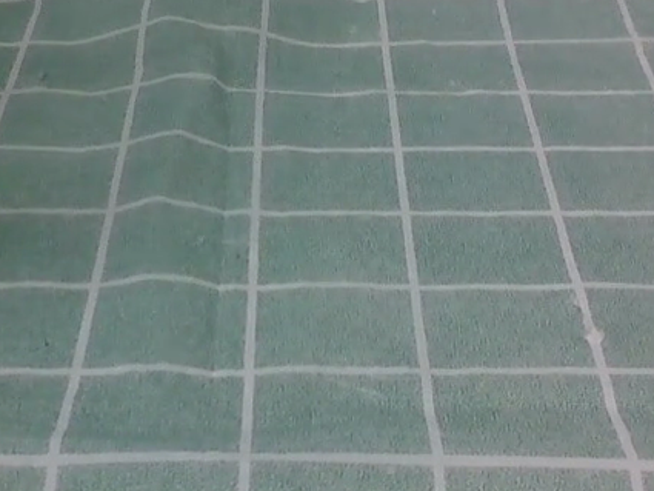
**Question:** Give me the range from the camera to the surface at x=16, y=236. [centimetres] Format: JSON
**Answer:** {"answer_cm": 43.1}

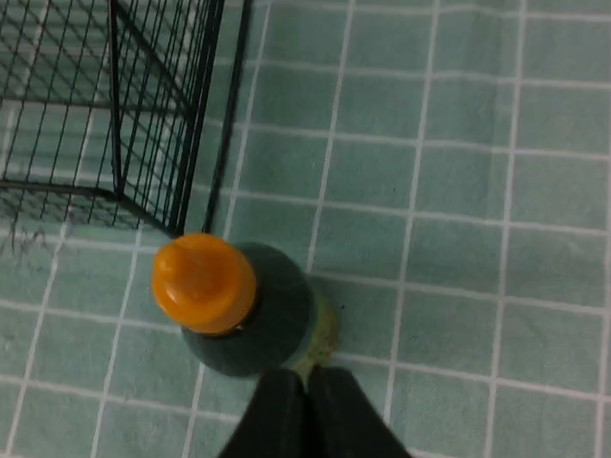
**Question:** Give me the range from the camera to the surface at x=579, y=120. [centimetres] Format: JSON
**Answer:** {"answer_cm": 40.8}

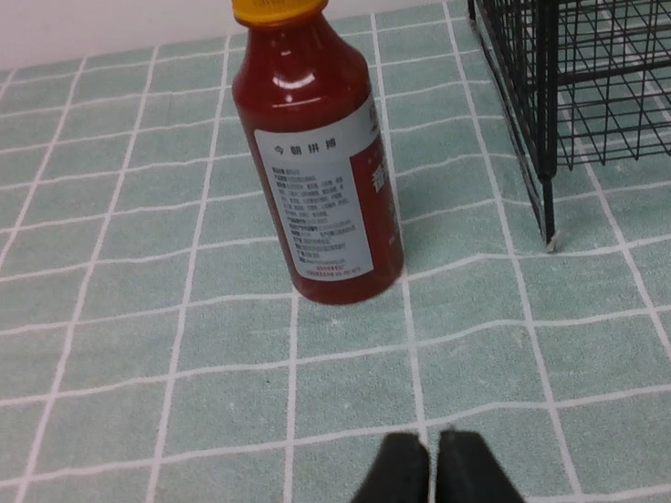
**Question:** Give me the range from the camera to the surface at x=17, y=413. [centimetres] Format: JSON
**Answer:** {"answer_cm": 32.9}

